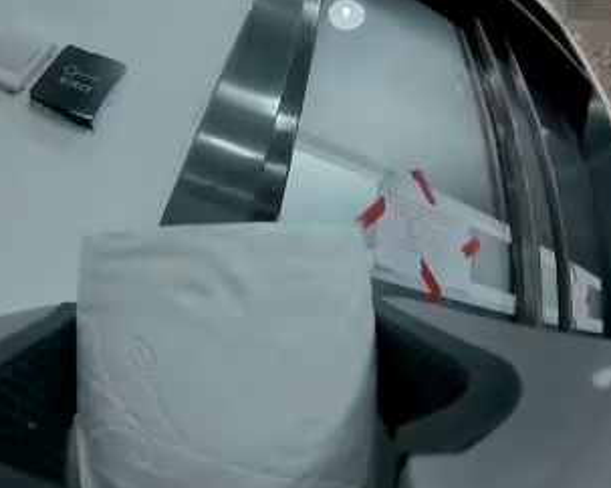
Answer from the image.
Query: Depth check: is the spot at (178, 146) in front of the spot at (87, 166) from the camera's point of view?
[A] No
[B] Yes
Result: [A]
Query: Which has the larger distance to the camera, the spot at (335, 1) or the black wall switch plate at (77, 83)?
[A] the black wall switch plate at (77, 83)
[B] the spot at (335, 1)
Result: [B]
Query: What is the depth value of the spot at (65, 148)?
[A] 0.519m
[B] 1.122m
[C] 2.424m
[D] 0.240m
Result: [D]
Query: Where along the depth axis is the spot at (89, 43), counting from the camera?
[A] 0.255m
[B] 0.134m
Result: [A]
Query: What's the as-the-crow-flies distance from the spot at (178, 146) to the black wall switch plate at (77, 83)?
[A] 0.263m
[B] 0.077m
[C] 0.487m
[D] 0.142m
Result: [D]
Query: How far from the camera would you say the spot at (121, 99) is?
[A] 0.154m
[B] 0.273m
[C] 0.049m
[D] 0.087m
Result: [B]
